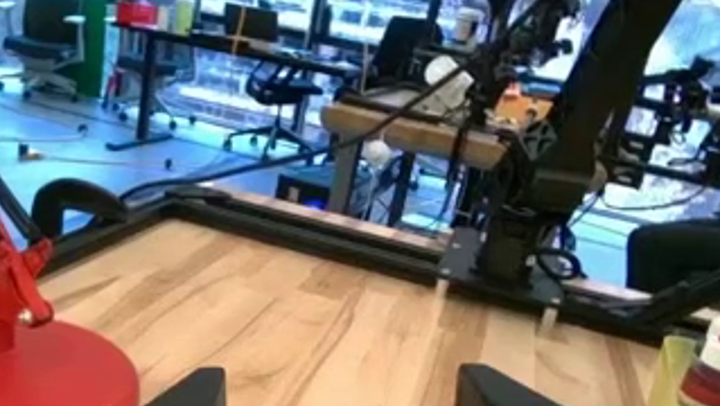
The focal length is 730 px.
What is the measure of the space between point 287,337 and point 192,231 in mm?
255

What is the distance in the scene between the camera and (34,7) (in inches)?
176.96

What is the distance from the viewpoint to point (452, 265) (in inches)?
30.32

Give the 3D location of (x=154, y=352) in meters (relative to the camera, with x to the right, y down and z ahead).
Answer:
(-0.144, 0.105, 0.495)

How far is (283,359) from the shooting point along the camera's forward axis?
1.743 ft

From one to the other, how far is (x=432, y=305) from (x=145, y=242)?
0.29 metres

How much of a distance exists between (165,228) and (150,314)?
217 millimetres

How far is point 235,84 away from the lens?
4310mm

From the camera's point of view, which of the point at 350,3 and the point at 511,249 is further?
the point at 350,3

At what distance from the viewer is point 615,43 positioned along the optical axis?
25.05 inches

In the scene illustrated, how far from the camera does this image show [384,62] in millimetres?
3287

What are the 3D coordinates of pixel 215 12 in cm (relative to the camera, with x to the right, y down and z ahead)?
(-83.2, -107.9, 421.3)

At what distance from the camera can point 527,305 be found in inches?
29.51

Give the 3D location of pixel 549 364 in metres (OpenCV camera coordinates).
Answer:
(0.160, 0.138, 0.633)

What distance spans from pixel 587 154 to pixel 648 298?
0.22 metres

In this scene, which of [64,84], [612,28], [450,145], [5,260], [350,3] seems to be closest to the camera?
[5,260]

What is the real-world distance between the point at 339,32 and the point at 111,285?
12.331ft

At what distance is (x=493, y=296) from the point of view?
2.441 ft

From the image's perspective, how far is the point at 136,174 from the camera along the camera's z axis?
3520 millimetres

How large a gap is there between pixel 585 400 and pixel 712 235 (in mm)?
1999

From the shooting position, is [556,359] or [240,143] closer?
[556,359]

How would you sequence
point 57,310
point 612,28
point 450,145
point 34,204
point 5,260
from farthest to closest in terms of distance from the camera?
point 450,145
point 34,204
point 612,28
point 57,310
point 5,260
